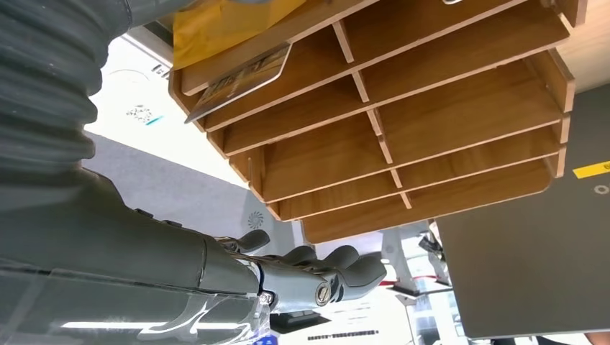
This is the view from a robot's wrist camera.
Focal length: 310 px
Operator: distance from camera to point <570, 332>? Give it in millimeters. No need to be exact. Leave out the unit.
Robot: 249
